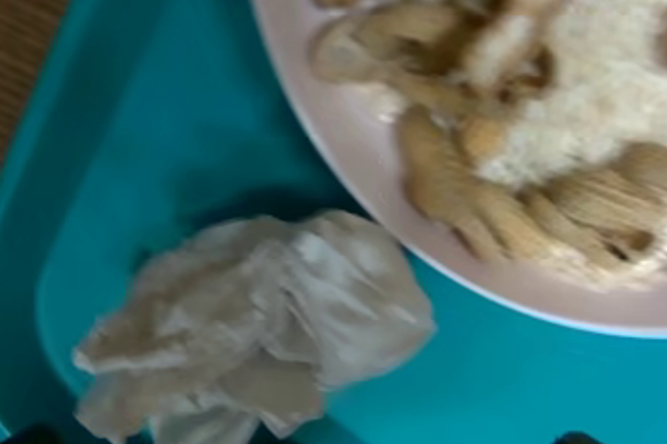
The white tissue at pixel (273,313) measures 4.4 cm across.
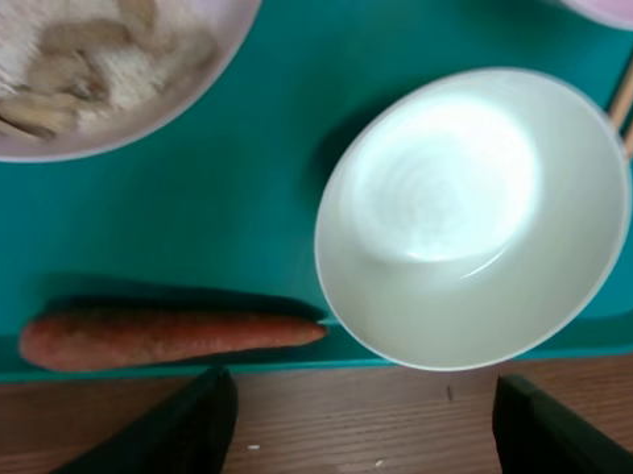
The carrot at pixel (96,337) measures 2.2 cm across.
